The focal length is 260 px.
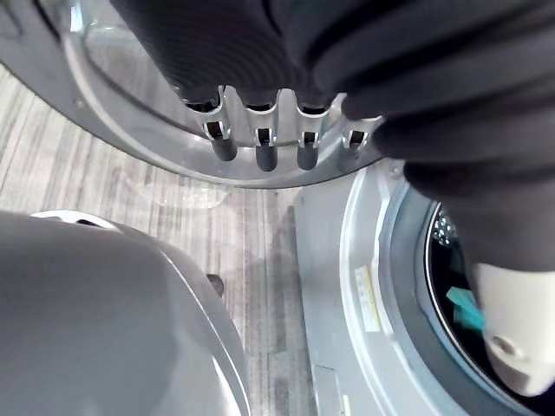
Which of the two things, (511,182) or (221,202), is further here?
(221,202)

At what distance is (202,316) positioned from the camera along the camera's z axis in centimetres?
14.3

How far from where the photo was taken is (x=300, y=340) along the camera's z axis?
1.938 ft

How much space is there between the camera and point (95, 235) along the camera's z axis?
12.1 cm

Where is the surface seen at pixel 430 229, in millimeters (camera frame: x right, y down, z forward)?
(193, 18, 346)

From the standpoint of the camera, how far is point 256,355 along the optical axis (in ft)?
1.792

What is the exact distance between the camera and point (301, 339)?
1.943 feet

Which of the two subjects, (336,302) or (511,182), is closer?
(511,182)

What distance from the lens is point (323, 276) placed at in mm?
476

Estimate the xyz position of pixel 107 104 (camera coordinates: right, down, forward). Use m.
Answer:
(-0.156, -0.098, 0.231)

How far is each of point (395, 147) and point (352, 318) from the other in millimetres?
390

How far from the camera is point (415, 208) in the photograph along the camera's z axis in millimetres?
350

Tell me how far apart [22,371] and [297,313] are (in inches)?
22.69

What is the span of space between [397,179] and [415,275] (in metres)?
0.130

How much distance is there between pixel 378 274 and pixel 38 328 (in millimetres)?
365

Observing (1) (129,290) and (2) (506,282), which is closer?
(2) (506,282)

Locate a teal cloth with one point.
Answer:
(464, 303)

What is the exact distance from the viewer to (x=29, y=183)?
0.508 meters
